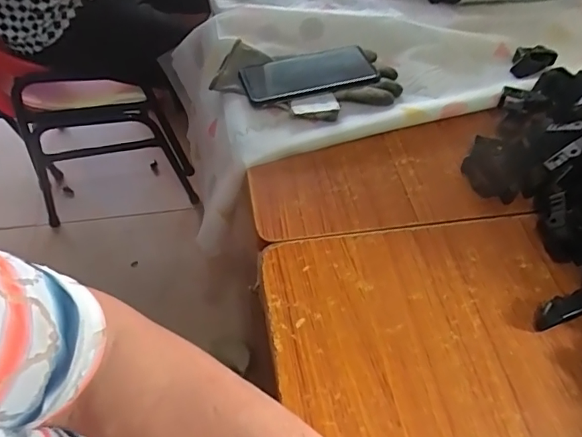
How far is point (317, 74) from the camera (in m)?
0.568
